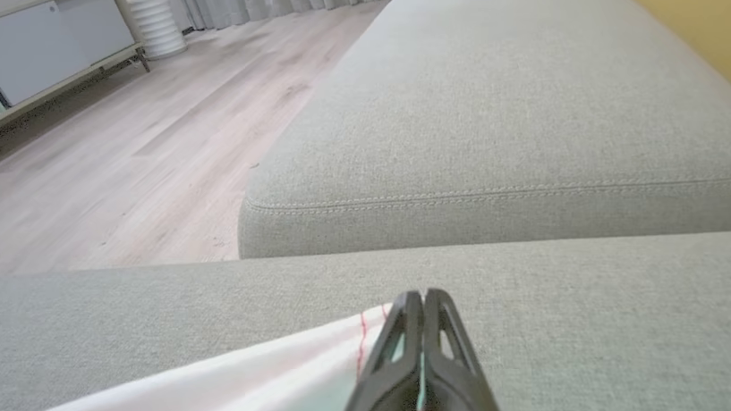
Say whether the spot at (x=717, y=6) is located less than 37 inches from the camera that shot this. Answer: yes
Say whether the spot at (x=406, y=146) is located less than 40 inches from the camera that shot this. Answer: yes
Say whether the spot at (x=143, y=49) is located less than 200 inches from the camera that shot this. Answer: yes
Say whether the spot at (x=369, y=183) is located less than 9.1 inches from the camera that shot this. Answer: no
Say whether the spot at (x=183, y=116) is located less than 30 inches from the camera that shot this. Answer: no
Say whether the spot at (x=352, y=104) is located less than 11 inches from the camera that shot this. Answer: no
